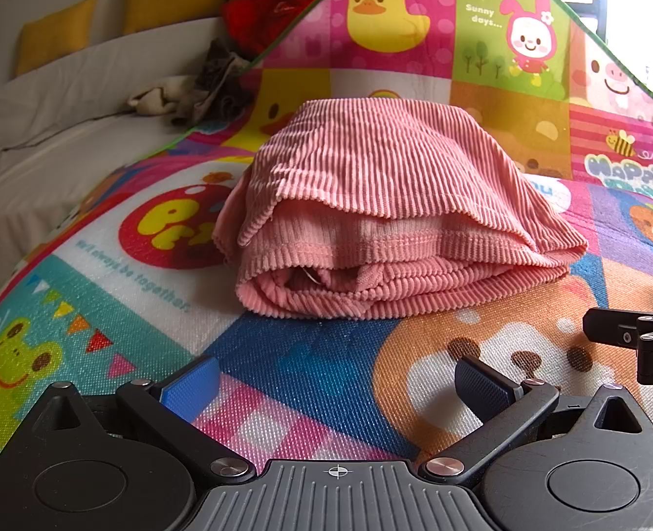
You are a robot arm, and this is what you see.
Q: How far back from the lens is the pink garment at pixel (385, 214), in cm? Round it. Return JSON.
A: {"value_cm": 17}
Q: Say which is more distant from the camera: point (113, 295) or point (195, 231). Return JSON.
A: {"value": "point (195, 231)"}
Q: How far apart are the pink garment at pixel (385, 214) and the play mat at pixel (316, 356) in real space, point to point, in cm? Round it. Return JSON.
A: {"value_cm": 7}
